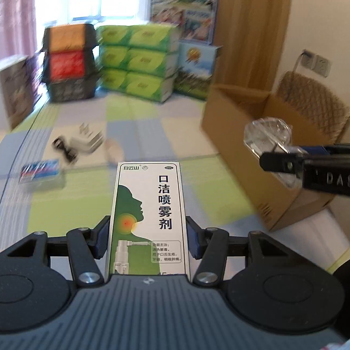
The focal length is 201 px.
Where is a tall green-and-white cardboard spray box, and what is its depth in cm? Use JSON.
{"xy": [147, 215], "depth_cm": 14.0}
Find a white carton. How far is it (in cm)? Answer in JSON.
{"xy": [4, 86], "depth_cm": 38.6}
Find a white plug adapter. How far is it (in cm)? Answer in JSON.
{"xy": [83, 143], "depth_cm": 40.4}
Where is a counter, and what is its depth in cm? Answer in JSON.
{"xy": [49, 210], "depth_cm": 30.5}
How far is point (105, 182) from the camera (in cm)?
36.3
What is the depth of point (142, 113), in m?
0.57
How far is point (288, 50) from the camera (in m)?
0.71
